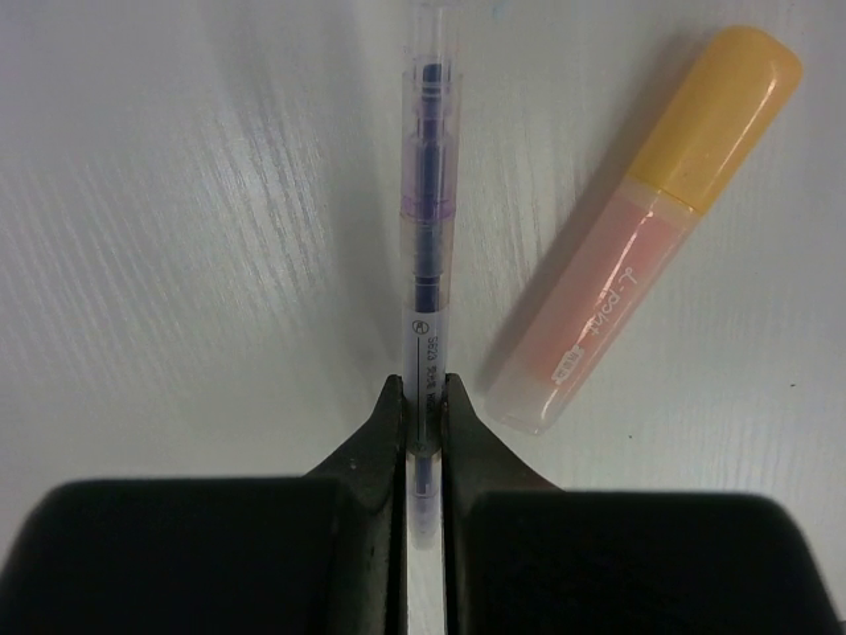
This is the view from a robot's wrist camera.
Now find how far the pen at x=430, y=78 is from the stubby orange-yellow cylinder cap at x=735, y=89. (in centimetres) About 7 centimetres.
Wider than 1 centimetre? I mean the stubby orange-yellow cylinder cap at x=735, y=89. Yes.
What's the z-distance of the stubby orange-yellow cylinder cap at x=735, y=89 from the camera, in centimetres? About 12 centimetres.
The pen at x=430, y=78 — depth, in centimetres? About 12 centimetres.
